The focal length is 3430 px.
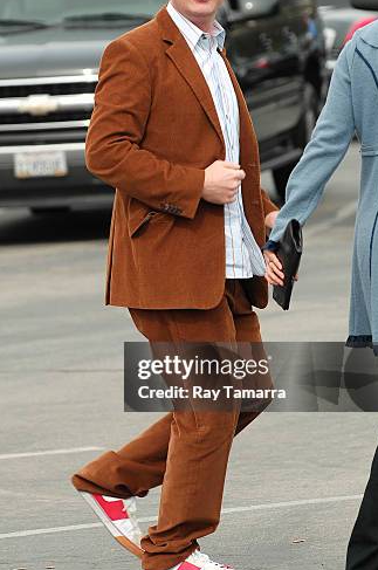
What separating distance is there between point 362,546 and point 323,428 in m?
4.76

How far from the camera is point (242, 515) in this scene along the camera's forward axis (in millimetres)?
11142

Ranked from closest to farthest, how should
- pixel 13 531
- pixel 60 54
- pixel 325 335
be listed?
1. pixel 13 531
2. pixel 325 335
3. pixel 60 54

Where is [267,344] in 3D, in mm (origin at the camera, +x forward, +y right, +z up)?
(9866, 226, -172)

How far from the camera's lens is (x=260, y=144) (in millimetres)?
24253

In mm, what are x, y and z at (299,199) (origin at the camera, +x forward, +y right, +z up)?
(8940, 287, 223)

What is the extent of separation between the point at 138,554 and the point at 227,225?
3.30 ft

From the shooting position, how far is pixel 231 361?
9.57 metres

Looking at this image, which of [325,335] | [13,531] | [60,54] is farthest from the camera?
[60,54]

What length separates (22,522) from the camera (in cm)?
1117

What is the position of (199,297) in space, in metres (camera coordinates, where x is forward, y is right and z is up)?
(9.41, 0.03, -0.04)

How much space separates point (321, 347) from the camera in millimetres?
9737

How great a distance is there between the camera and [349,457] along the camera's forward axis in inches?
494

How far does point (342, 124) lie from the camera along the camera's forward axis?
879 cm

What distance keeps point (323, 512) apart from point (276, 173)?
51.6 feet

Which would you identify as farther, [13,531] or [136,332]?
[136,332]

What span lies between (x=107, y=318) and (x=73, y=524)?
23.8 ft

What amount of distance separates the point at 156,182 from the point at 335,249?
1288 cm

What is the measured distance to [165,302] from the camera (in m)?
9.44

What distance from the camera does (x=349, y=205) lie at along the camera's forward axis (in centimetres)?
2616

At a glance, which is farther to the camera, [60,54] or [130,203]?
[60,54]

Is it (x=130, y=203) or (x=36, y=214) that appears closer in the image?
(x=130, y=203)

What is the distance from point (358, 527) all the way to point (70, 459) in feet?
13.5
